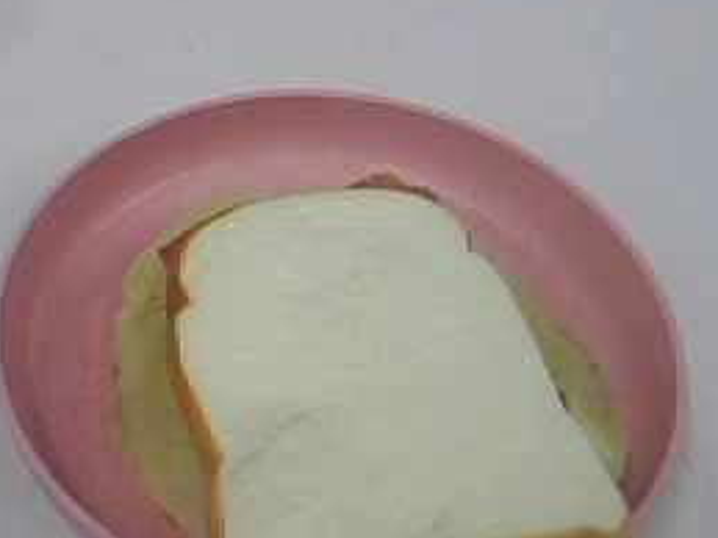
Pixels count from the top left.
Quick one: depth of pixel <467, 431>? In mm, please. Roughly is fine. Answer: 378
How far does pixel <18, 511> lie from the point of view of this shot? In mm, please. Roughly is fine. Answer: 399
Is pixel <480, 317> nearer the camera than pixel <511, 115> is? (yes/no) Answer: Yes.
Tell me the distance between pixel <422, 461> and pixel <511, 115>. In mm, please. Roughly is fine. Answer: 212
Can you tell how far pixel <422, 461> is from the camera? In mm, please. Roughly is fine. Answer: 369
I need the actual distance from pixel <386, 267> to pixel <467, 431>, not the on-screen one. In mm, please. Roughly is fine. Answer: 61
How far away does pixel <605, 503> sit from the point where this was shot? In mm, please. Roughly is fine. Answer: 369
